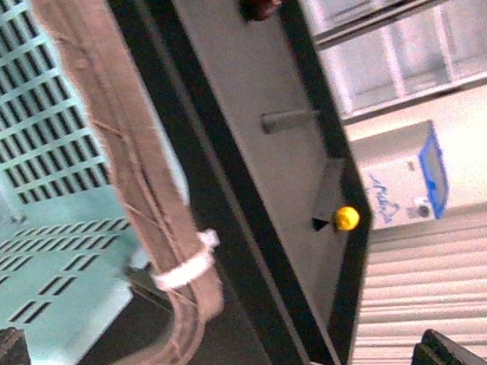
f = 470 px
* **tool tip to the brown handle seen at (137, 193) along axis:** 0.10 metres
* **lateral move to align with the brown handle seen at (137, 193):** left 0.02 metres
